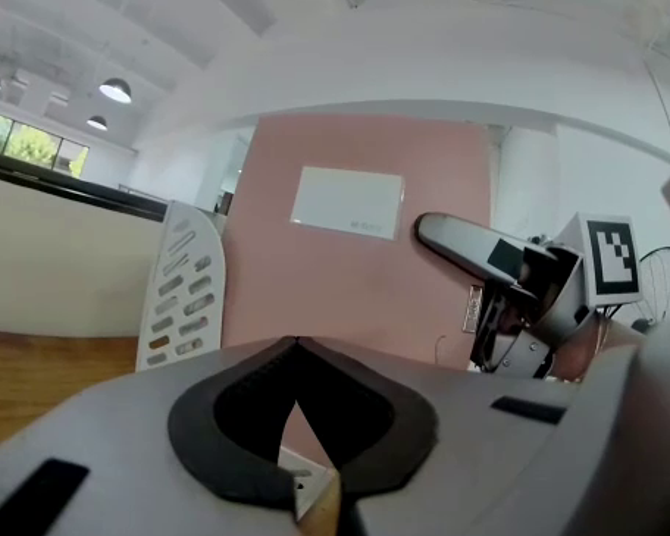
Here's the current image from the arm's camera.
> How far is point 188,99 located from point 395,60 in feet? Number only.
10.7
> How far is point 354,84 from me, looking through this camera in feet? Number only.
4.6
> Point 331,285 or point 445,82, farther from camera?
point 445,82
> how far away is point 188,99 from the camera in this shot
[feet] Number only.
7.9
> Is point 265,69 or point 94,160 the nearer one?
point 265,69
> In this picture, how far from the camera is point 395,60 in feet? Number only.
4.1
